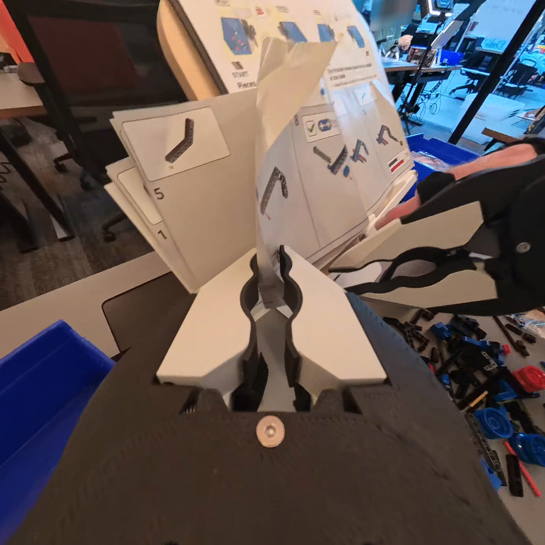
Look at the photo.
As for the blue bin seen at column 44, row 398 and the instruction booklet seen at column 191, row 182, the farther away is the blue bin.
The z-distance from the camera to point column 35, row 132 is 222 centimeters.
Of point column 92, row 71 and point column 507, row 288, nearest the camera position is point column 507, row 288.
